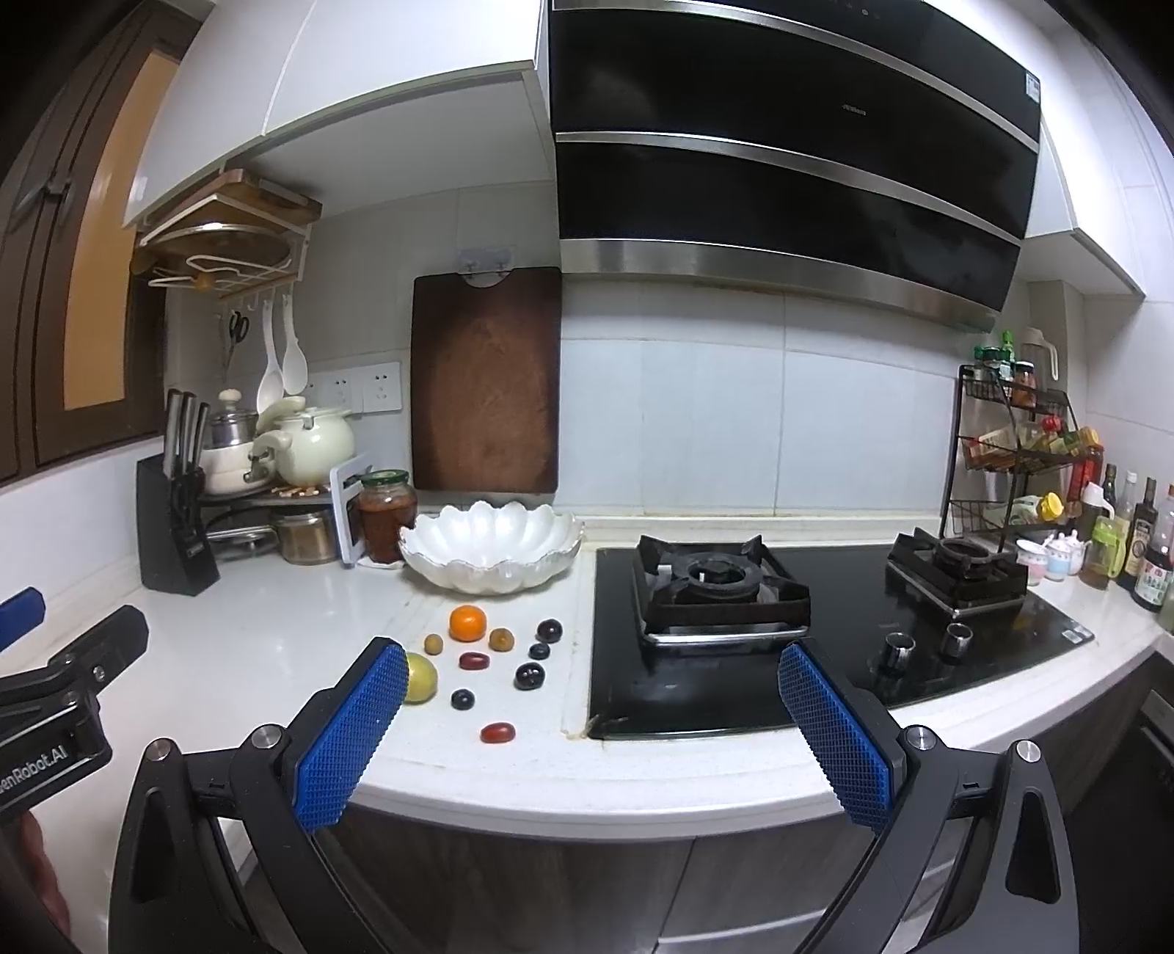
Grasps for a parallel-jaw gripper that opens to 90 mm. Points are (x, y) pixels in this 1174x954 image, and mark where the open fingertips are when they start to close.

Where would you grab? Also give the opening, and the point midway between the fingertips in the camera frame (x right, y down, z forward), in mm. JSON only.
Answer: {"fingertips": [[502, 679], [560, 678]], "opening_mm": 58, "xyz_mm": [-63, 174, 425]}

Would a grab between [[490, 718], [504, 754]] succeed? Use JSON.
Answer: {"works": true}

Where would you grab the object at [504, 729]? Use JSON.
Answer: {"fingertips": [[456, 733], [540, 735]]}

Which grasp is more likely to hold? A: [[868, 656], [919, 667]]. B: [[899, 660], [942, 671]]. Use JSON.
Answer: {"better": "A", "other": "finger_hits_object"}

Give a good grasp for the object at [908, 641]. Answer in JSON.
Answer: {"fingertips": [[872, 654], [916, 668]]}

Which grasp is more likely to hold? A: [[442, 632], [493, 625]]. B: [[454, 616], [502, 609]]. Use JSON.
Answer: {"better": "A", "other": "misses"}

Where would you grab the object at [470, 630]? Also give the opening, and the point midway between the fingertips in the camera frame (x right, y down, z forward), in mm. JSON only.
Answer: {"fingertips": [[451, 641], [491, 626]], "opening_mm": 54, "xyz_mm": [-141, 150, 497]}

